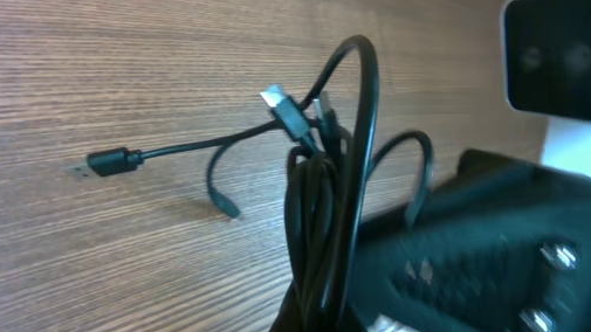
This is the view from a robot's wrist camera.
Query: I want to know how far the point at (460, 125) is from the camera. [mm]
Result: About 505 mm from the camera.
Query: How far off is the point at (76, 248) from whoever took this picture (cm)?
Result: Estimated at 22.9 cm.
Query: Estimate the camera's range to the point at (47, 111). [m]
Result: Depth: 0.234 m.
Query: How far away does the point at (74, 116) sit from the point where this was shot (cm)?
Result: Roughly 24.1 cm.
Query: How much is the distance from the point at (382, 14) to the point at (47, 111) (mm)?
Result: Looks like 354 mm.
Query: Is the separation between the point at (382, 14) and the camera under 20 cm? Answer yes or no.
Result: no
